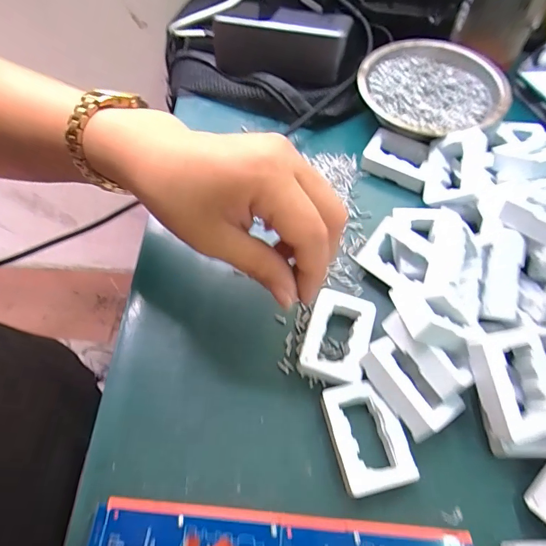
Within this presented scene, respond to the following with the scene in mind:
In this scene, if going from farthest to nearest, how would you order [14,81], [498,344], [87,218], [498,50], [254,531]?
[87,218] > [498,50] > [14,81] > [498,344] > [254,531]

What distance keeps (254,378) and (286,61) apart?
322mm

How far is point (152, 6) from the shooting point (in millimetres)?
509

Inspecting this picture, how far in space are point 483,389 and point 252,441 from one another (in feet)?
0.449

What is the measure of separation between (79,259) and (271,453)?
3.353 ft

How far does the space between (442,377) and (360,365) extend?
46mm

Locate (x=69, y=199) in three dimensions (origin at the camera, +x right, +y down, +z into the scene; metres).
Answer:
(-0.442, -0.159, 0.876)

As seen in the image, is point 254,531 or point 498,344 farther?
point 498,344

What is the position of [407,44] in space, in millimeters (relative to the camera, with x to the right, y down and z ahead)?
(128, -217, 383)

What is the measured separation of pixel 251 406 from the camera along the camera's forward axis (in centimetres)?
25.2

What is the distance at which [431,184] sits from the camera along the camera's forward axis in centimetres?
32.8

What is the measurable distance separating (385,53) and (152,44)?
0.355 metres

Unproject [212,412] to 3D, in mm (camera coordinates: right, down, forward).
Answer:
(-37, 87, 251)

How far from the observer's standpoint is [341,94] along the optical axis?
376 millimetres

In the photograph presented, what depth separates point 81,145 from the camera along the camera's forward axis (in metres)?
0.226

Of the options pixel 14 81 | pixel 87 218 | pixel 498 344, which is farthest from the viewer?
pixel 87 218

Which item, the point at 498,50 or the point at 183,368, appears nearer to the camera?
the point at 183,368

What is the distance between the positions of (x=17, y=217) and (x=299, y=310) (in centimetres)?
92.4

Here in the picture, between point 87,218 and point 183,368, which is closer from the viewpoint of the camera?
point 183,368

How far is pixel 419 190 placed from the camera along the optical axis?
0.334 m

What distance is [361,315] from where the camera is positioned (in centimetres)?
26.5

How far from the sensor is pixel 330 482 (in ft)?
0.756

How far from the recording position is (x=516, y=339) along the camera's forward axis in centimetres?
22.8
